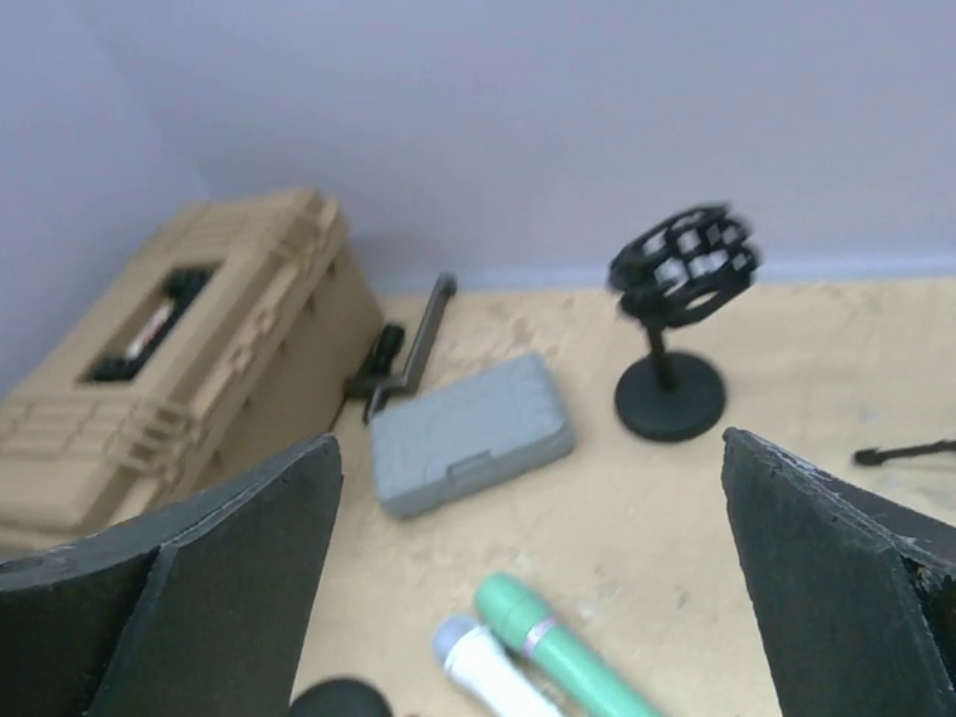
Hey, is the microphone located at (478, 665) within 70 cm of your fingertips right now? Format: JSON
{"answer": true}
